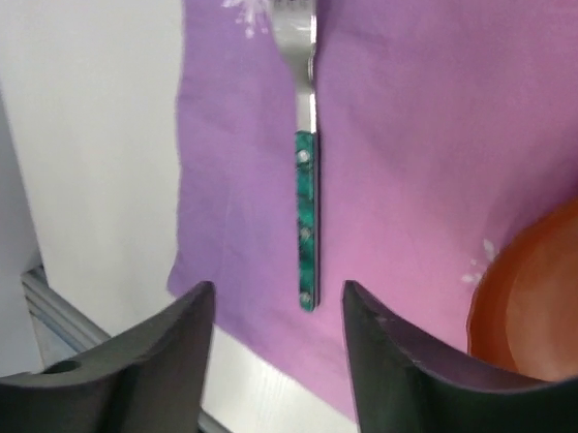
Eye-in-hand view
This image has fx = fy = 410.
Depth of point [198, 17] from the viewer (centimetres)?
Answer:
22.9 cm.
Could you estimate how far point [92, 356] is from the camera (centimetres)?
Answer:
8.0 cm.
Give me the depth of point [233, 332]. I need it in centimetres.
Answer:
31.8 cm.
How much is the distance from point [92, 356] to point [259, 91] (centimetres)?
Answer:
17.3 cm.
